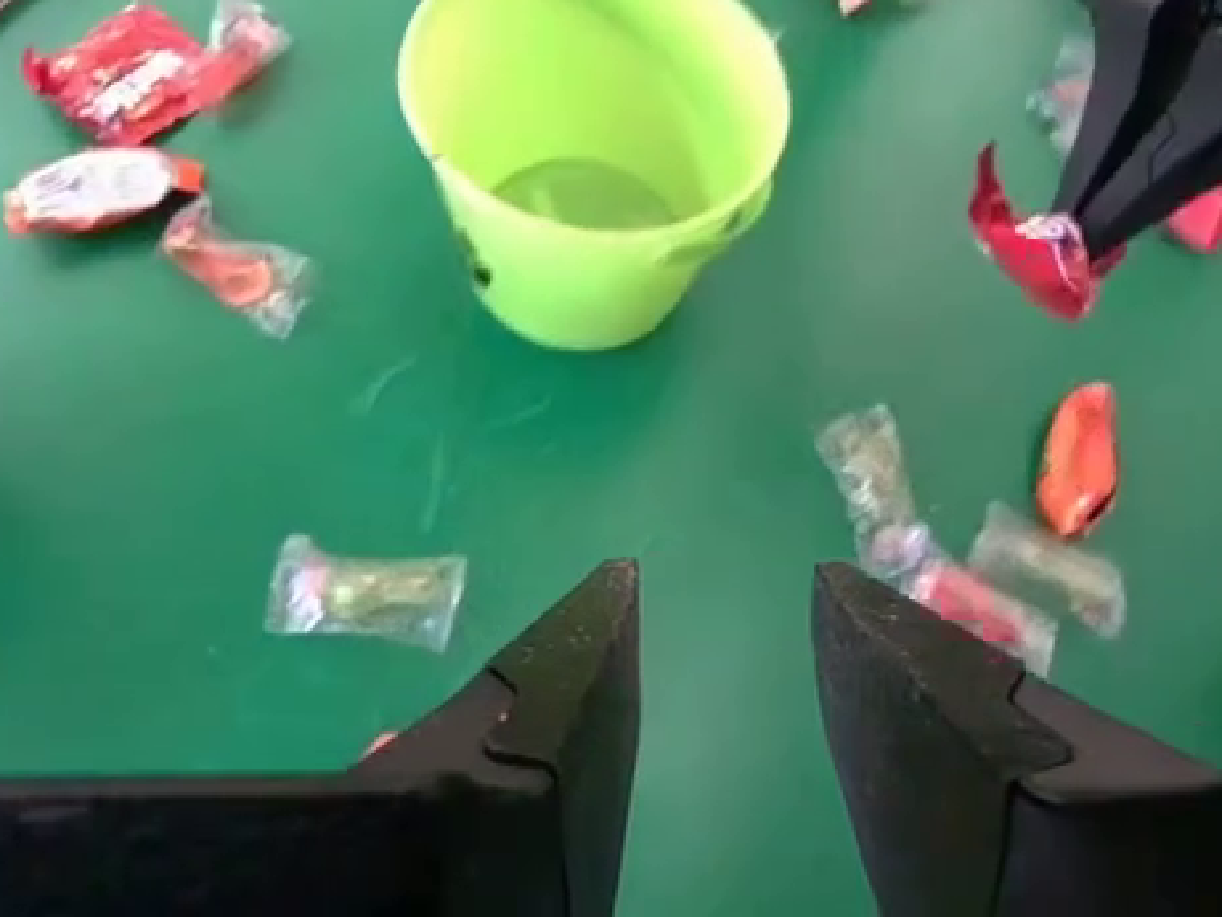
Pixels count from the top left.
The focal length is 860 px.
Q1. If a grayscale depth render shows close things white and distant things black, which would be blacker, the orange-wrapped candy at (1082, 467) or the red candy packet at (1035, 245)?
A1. the orange-wrapped candy

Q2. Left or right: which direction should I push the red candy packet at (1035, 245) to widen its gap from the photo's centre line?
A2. right

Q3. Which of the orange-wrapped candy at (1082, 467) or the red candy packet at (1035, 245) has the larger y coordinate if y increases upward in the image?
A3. the red candy packet

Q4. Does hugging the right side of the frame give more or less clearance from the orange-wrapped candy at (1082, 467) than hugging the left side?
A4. less

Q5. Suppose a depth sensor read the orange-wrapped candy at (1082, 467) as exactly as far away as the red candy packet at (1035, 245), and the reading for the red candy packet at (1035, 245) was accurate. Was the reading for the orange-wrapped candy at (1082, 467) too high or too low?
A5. too low

